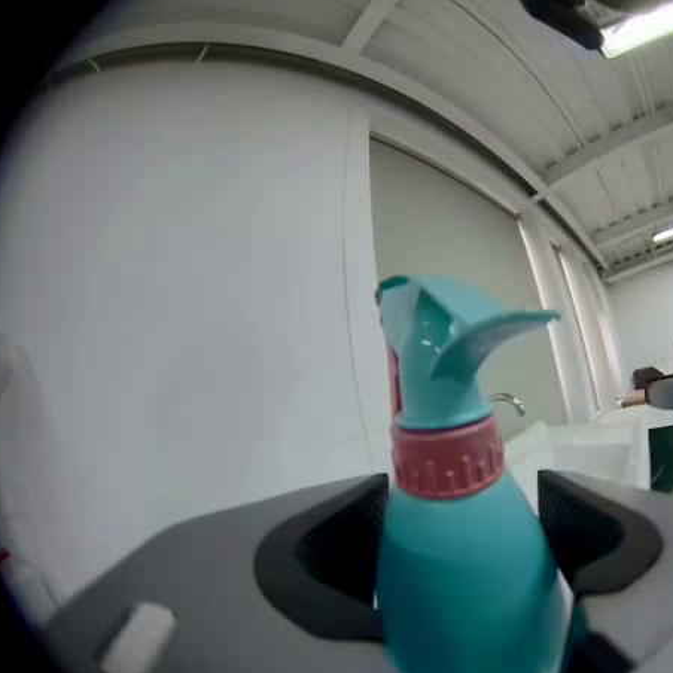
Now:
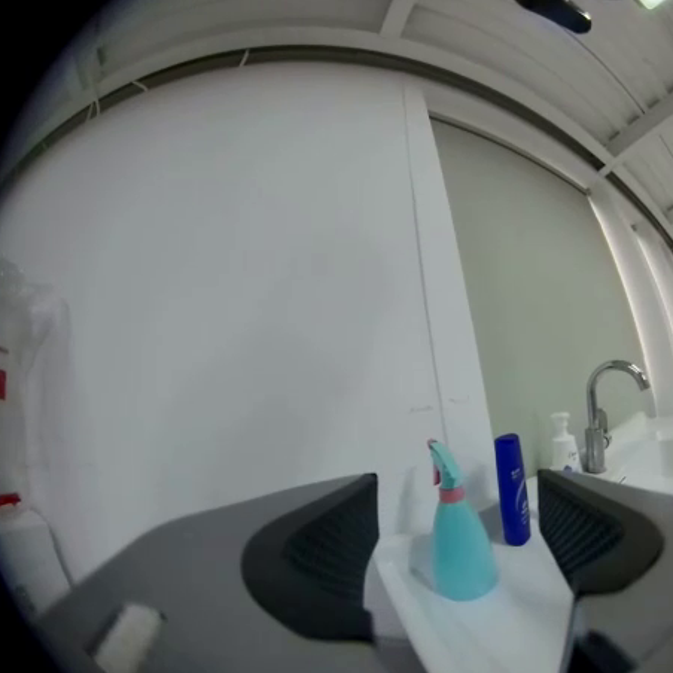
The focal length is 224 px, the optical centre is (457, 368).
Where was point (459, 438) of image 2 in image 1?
[381, 457]
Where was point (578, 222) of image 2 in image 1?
[505, 244]
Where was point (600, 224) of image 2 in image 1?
[526, 246]
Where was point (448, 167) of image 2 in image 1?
[383, 197]
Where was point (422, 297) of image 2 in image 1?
[349, 350]
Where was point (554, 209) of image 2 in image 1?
[482, 235]
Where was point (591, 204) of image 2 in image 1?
[520, 228]
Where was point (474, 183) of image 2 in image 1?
[406, 215]
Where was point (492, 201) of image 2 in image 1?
[421, 233]
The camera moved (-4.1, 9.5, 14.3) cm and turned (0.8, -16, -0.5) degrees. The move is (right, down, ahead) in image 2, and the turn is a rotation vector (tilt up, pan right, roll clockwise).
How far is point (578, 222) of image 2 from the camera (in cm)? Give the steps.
Same point in image 1: (505, 244)
Lens distortion: too large to triangulate
Depth ≈ 118.9 cm
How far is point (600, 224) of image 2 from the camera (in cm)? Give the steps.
Same point in image 1: (526, 246)
Lens distortion: too large to triangulate
Depth ≈ 141.6 cm
